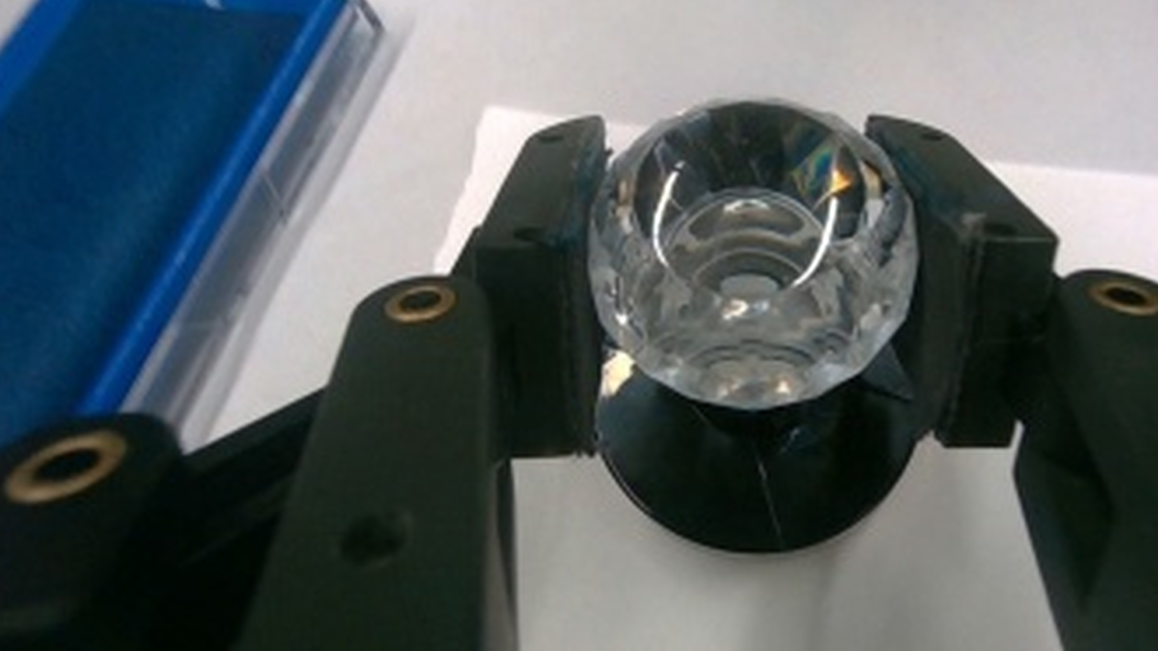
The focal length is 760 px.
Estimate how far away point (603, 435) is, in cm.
10.3
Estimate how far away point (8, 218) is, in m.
0.162
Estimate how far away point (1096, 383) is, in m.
0.066
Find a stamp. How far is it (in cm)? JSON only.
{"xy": [753, 271], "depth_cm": 8.4}
